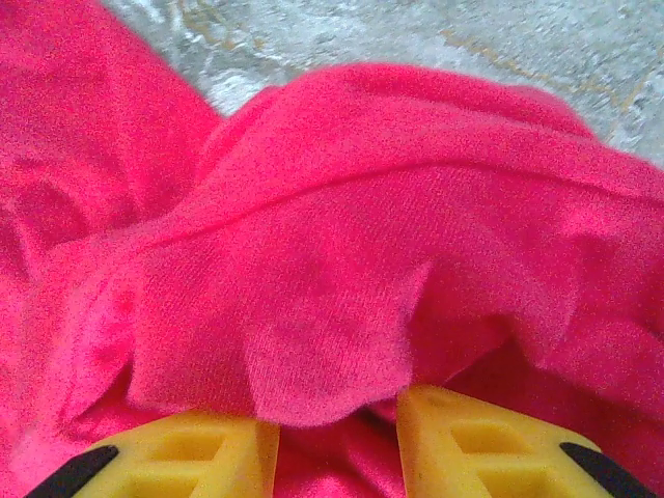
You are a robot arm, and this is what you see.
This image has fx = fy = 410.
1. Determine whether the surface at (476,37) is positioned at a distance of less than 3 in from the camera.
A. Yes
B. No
B.
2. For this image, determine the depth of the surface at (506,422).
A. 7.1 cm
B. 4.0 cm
A.
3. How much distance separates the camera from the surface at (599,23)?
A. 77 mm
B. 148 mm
B.
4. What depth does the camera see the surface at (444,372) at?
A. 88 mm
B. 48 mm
A.
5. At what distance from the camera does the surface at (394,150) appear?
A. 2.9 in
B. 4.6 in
A.
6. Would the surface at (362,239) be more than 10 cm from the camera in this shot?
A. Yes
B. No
B.
